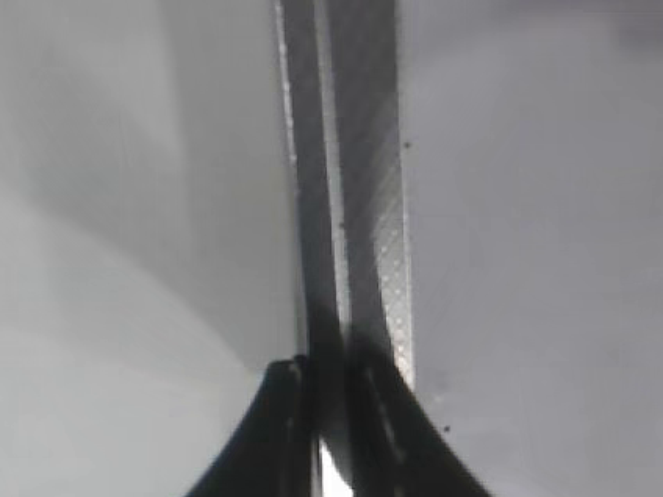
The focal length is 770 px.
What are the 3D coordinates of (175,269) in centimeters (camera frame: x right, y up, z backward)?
(-2.3, -0.3, -11.2)

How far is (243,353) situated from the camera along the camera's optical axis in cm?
11.9

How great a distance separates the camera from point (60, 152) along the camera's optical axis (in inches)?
4.07

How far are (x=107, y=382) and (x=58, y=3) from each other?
0.056 meters

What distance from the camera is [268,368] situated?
0.118 m

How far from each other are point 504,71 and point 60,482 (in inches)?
3.67

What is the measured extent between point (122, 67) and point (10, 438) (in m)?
0.061

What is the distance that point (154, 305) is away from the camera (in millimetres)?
114

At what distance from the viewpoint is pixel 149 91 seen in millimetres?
101

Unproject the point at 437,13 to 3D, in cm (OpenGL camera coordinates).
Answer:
(1.4, 3.1, -10.1)

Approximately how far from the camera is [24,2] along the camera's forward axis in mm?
95

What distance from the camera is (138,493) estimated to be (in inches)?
5.01

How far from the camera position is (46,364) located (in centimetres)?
11.6

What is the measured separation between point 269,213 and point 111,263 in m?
0.024

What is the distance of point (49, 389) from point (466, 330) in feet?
0.212

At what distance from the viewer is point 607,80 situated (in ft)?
0.350

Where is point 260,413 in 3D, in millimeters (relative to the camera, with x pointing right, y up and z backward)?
(-9, -21, -99)

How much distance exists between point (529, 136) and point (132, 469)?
0.081 m
